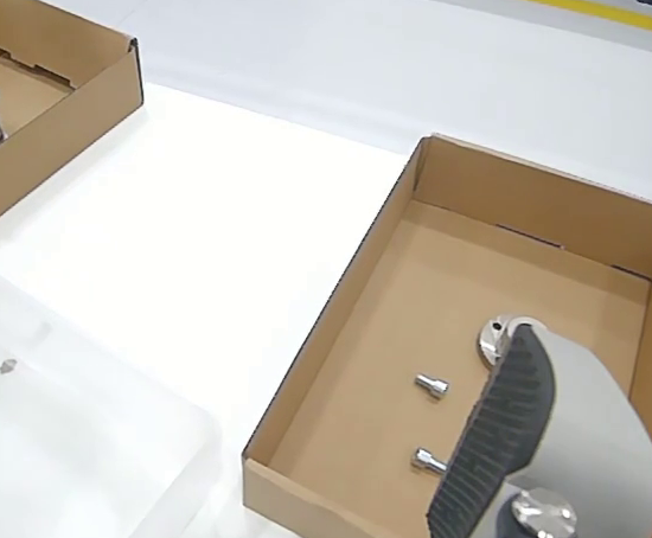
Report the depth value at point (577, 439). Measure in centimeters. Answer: Depth: 8cm.
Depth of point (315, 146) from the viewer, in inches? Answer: Point (315, 146) sits about 21in away.
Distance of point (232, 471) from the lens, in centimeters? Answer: Roughly 35cm from the viewpoint.
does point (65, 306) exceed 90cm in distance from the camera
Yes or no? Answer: no
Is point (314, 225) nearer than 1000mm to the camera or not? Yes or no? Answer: yes
